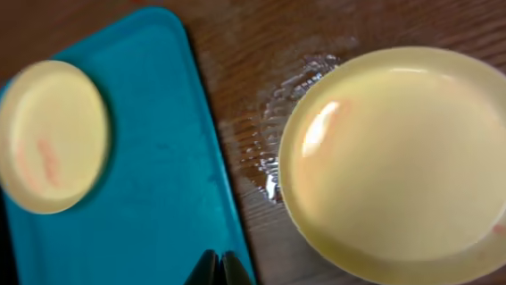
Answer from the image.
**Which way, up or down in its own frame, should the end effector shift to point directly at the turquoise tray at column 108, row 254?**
down

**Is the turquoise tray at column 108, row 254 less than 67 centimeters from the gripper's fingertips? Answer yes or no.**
yes

